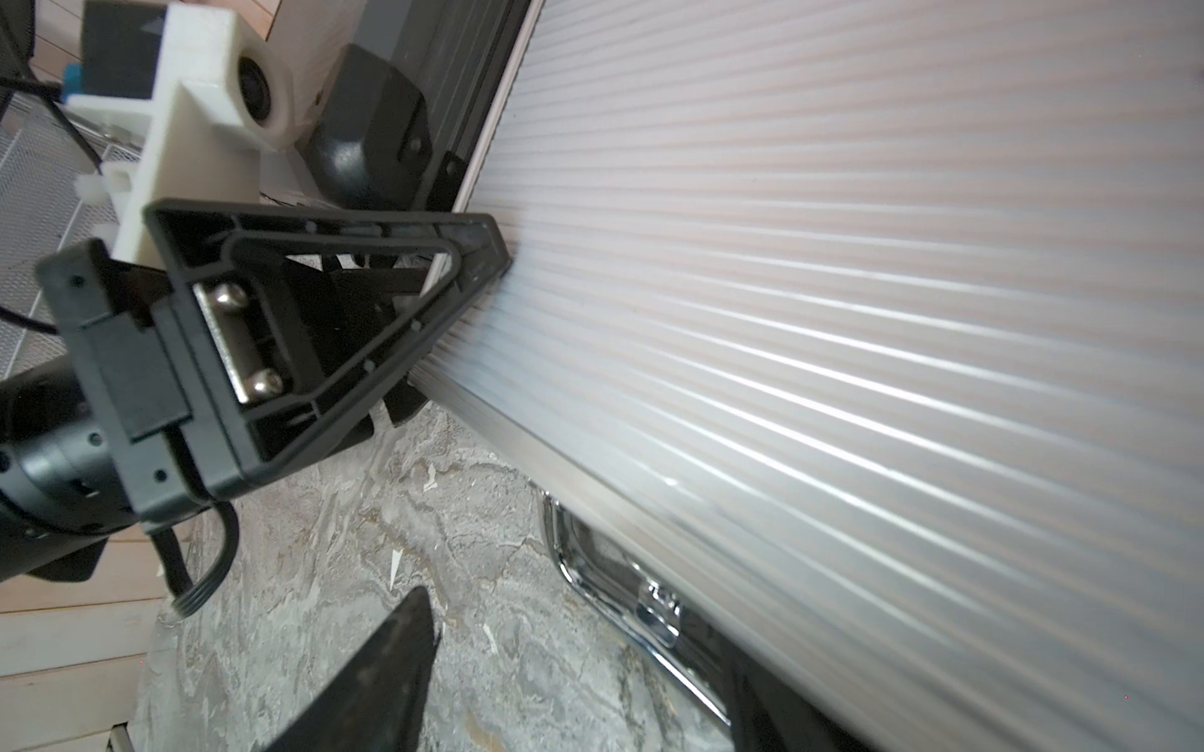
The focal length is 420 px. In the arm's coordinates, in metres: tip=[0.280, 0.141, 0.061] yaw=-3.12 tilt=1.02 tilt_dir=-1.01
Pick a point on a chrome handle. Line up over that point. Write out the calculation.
Chrome handle: pixel (606, 590)
Spot straight below the gripper: (582, 612)
Offset right in the image ≈ -0.029 m (measured parallel to the ground, though from here the point appears right of the landing spot)
Offset up in the image ≈ 0.000 m
Image right, in the arm's axes = (cos(yaw), sin(yaw)) = (cos(-3.12), sin(-3.12)) = (-1.000, -0.022)
Image up, in the arm's axes = (-sin(yaw), cos(yaw)) = (0.022, -1.000)
Move = offset right * image right + offset up * image up = -0.029 * (-1.000, -0.022) + 0.000 * (0.022, -1.000) = (0.029, 0.001) m
Goal = tip + move = (0.280, 0.141) + (0.029, 0.001) = (0.309, 0.142) m
Distance to move = sqrt(0.029^2 + 0.001^2) = 0.029 m
Lined up before the move (within 0.02 m)? 0.029 >= 0.02, so no
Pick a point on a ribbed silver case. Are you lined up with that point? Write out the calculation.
Ribbed silver case: pixel (848, 261)
Spot straight below the gripper: (582, 612)
Offset right in the image ≈ 0.064 m
Offset up in the image ≈ 0.056 m
Image right, in the arm's axes = (cos(yaw), sin(yaw)) = (cos(-3.12), sin(-3.12)) = (-1.000, -0.022)
Image up, in the arm's axes = (-sin(yaw), cos(yaw)) = (0.022, -1.000)
Move = offset right * image right + offset up * image up = 0.064 * (-1.000, -0.022) + 0.056 * (0.022, -1.000) = (-0.063, -0.057) m
Goal = tip + move = (0.280, 0.141) + (-0.063, -0.057) = (0.217, 0.084) m
Distance to move = sqrt((-0.063)^2 + (-0.057)^2) = 0.085 m
Lined up (within 0.02 m)? 0.085 >= 0.02, so no
